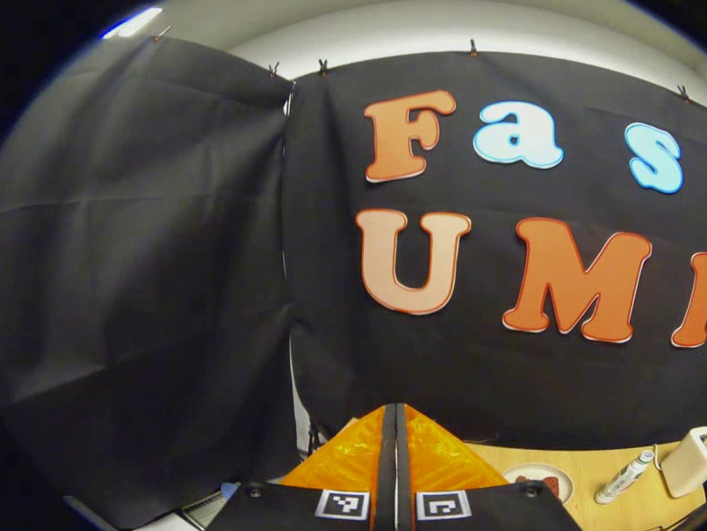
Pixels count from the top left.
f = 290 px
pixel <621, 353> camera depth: 0.448 metres
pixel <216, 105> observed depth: 0.732 metres
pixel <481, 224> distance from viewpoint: 0.642 metres
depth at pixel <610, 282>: 0.469 metres
